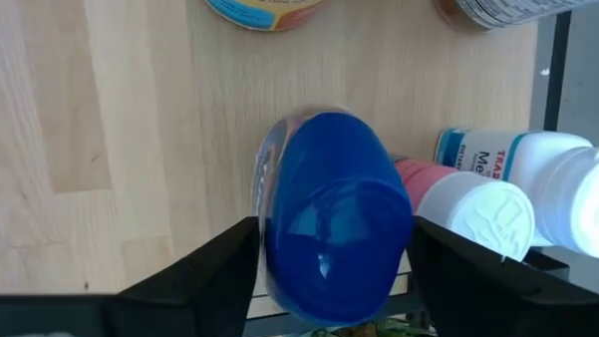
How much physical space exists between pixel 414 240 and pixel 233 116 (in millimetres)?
106

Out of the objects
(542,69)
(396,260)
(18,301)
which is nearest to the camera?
(18,301)

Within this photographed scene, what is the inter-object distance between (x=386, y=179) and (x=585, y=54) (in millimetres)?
1852

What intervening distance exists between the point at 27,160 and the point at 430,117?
0.32 meters

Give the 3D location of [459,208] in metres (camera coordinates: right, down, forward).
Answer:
(0.057, 0.014, 0.114)

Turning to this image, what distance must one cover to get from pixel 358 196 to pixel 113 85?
10.82 inches

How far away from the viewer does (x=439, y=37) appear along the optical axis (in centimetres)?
17.8

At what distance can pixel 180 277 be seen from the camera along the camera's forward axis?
64 millimetres

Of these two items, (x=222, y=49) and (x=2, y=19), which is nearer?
(x=222, y=49)

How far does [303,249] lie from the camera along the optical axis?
83mm

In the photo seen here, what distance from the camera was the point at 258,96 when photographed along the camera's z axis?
0.16 m

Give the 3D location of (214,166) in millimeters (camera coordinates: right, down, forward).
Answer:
(-43, -1, 165)

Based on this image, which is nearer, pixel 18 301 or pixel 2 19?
pixel 18 301

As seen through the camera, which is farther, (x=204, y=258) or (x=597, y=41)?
(x=597, y=41)

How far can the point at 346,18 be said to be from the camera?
0.17 m

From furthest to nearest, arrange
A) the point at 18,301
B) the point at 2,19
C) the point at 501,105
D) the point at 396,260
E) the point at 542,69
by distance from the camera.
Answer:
the point at 542,69
the point at 2,19
the point at 501,105
the point at 396,260
the point at 18,301

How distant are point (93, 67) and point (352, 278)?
11.40 inches

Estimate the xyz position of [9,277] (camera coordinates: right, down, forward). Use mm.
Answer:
(-262, 99, 288)

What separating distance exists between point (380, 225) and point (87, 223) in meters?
0.30

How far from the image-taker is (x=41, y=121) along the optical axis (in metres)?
0.27

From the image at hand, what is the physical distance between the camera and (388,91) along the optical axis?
0.18 m

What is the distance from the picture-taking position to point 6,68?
0.26 metres

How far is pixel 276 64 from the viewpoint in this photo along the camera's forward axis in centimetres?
16.2
